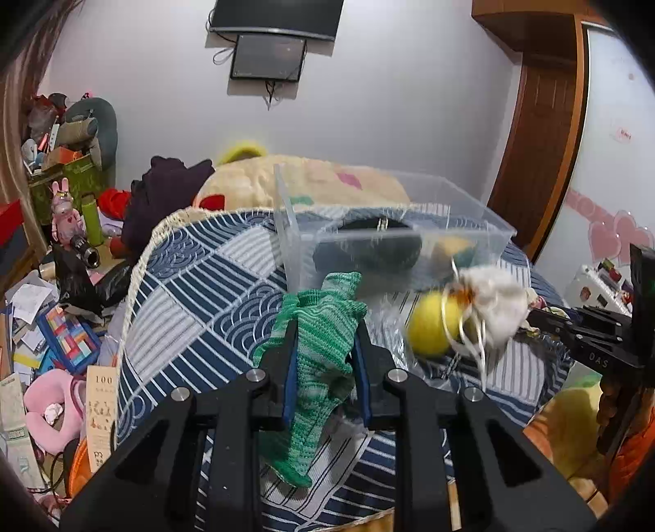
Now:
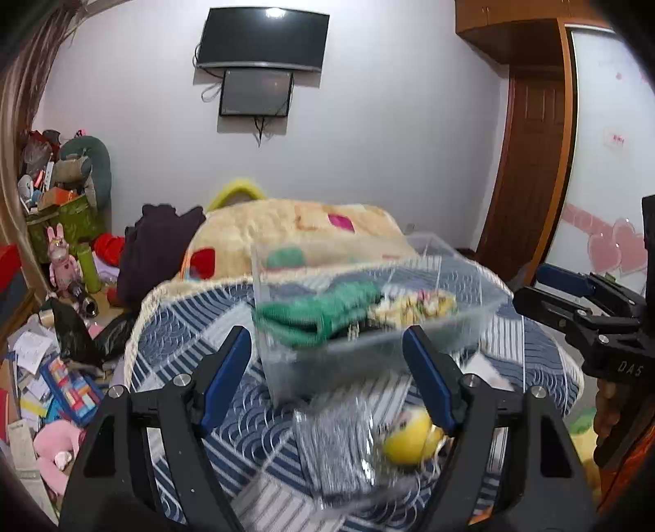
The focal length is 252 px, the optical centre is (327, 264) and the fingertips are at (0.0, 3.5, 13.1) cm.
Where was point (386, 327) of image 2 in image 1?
[411, 228]
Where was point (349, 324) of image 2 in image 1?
[379, 217]
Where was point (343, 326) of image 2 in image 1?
[373, 219]
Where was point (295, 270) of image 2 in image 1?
[309, 205]
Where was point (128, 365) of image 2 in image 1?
[134, 285]
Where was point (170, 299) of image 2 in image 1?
[184, 223]
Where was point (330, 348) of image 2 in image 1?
[360, 233]
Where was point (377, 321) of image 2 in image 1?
[402, 223]
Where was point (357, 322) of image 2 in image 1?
[386, 218]
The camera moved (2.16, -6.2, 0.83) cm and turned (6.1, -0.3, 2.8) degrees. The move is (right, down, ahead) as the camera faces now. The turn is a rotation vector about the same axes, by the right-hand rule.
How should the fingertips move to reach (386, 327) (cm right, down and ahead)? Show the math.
In image 1: (411, 228)
Lens distortion: small
Corrected for the turn = (411, 228) rotated by (-6.1, 0.3, -2.8) degrees = (410, 251)
Shift in y = 251 − 327 = -76 px
Pixels from centre = 251 − 264 = -13 px
Depth = (focal length × move down − pixels from centre × move ahead) / shift = (252 × (-6.2) − (-13) × 0.83) / (-76) = (-1562.4 − (-10.79)) / (-76) = -1551.61 / (-76) = 20.4 cm
Right of the camera ≈ 4.9 cm
Down from the camera ≈ 5.3 cm
From the fingertips = (right, down, depth) − fingertips = (4.9, 5.3, 20.4) − (0.0, 3.5, 13.1) = (4.9, 1.8, 7.3) cm
Between the fingers? no
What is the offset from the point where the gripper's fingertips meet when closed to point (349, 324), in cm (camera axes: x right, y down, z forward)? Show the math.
In image 1: (379, 217)
Lens distortion: small
Corrected for the turn = (379, 217) rotated by (-6.1, 0.3, -2.8) degrees = (378, 242)
Shift in y = 242 − 324 = -82 px
Pixels from centre = 242 − 264 = -22 px
Depth = (focal length × move down − pixels from centre × move ahead) / shift = (252 × (-6.2) − (-22) × 0.83) / (-82) = (-1562.4 − (-18.26)) / (-82) = -1544.14 / (-82) = 18.8 cm
Right of the camera = (x − centre x) × depth / focal length = (349 − 327) × 18.8 / 252 = 1.6 cm
Down from the camera = (y − centre y) × depth / focal length = (324 − 264) × 18.8 / 252 = 4.5 cm
From the fingertips = (right, down, depth) − fingertips = (1.6, 4.5, 18.8) − (0.0, 3.5, 13.1) = (1.6, 1.0, 5.7) cm
Between the fingers? no
